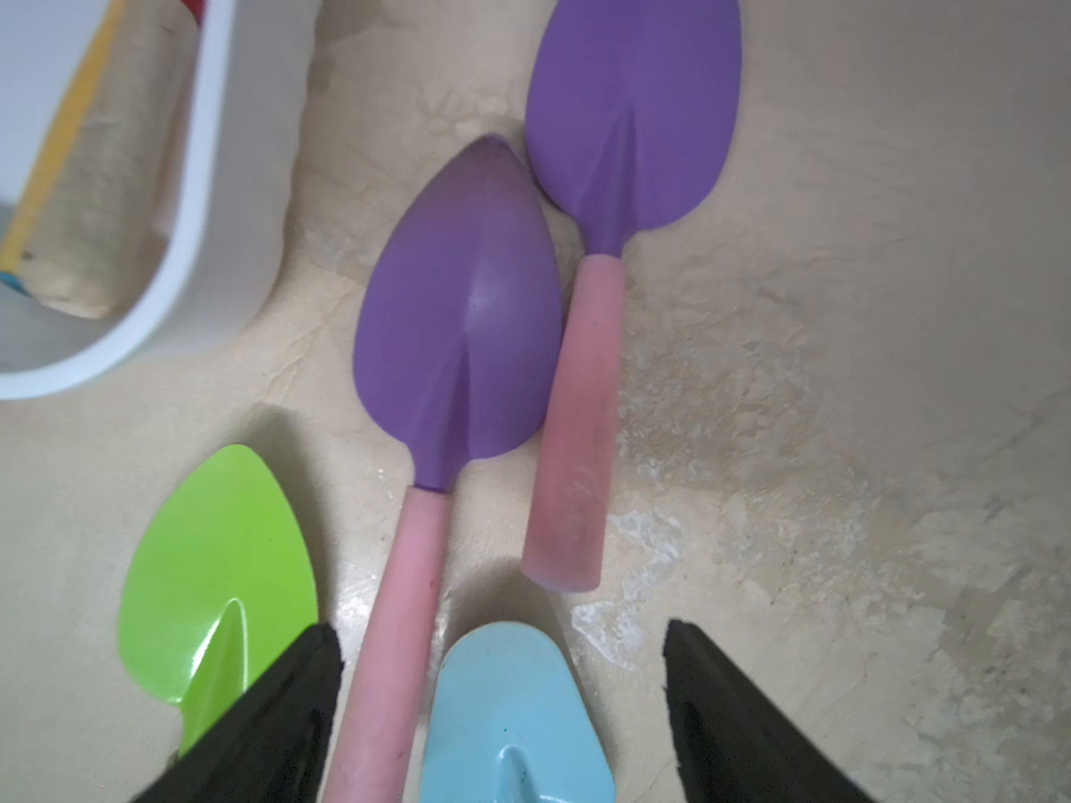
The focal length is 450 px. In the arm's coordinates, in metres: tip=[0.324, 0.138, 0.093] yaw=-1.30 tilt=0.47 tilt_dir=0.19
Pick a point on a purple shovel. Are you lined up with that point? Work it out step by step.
Purple shovel: pixel (462, 312)
Spot straight below the gripper: (492, 536)
Error right in the image: about -0.011 m
Error up in the image: about 0.079 m
Image right, in the arm's axes = (cos(yaw), sin(yaw)) = (cos(-1.30), sin(-1.30)) = (0.267, -0.964)
Image up, in the arm's axes = (-sin(yaw), cos(yaw)) = (0.964, 0.267)
Move = error right * image right + error up * image up = -0.011 * (0.267, -0.964) + 0.079 * (0.964, 0.267) = (0.073, 0.032) m
New position = tip + move = (0.324, 0.138) + (0.073, 0.032) = (0.397, 0.170) m
Distance to move = sqrt(0.073^2 + 0.032^2) = 0.080 m
Lined up (within 0.02 m)? 0.080 >= 0.02, so no
